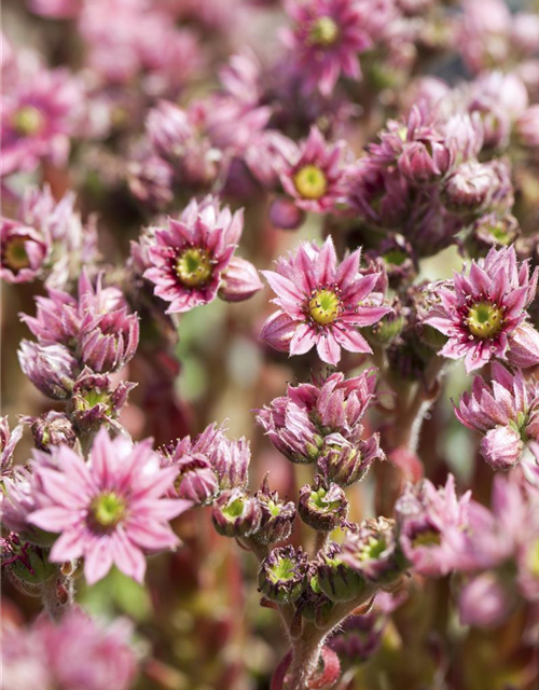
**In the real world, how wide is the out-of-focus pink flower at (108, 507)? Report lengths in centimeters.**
I'd say 2.4 centimeters.

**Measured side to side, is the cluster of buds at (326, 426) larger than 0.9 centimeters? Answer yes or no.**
yes

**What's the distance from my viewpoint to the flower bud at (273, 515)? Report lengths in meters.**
It's roughly 0.233 meters from the lens.

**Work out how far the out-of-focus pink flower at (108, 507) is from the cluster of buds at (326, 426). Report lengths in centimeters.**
I'd say 4.0 centimeters.

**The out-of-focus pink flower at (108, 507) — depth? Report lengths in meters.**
Roughly 0.226 meters from the viewpoint.

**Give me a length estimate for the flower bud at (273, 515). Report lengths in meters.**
Around 0.011 meters, longest side.

